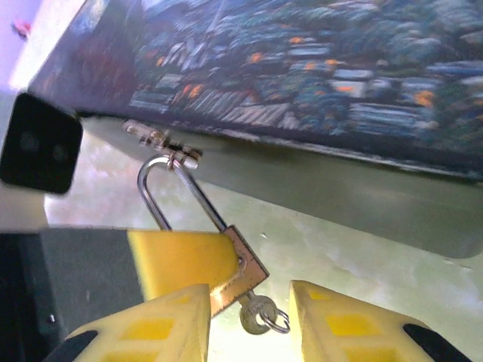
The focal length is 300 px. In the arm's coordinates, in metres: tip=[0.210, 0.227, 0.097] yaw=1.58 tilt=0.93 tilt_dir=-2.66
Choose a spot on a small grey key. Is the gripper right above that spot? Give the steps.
Small grey key: at (255, 305)
Where the gripper would land: (331, 292)
Offset right in the picture ≈ -0.012 m
Offset up in the picture ≈ -0.004 m
Picture right, in the arm's axes = (cos(yaw), sin(yaw)) = (cos(1.58), sin(1.58)) = (-0.009, 1.000)
Picture up, in the arm's axes = (-sin(yaw), cos(yaw)) = (-1.000, -0.009)
Move = offset right * picture right + offset up * picture up = -0.012 * (-0.009, 1.000) + (-0.004) * (-1.000, -0.009) = (0.004, -0.012) m
Target = tip + move = (0.210, 0.227) + (0.004, -0.012) = (0.214, 0.215) m
Length of the move = sqrt(0.004^2 + (-0.012)^2) = 0.013 m
Lined up (within 0.02 m)? 0.013 < 0.02, so yes
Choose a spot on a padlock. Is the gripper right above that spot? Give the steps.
Padlock: at (247, 271)
Where the gripper would land: (331, 292)
Offset right in the picture ≈ -0.012 m
Offset up in the picture ≈ 0.008 m
Picture right, in the arm's axes = (cos(yaw), sin(yaw)) = (cos(1.58), sin(1.58)) = (-0.009, 1.000)
Picture up, in the arm's axes = (-sin(yaw), cos(yaw)) = (-1.000, -0.009)
Move = offset right * picture right + offset up * picture up = -0.012 * (-0.009, 1.000) + 0.008 * (-1.000, -0.009) = (-0.008, -0.012) m
Target = tip + move = (0.210, 0.227) + (-0.008, -0.012) = (0.202, 0.215) m
Length of the move = sqrt((-0.008)^2 + (-0.012)^2) = 0.014 m
Lined up (within 0.02 m)? 0.014 < 0.02, so yes
